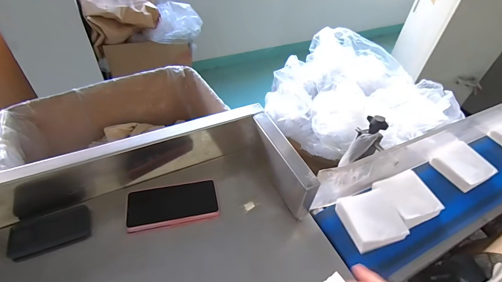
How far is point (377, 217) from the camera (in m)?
0.492
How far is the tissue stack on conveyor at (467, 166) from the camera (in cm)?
63.1
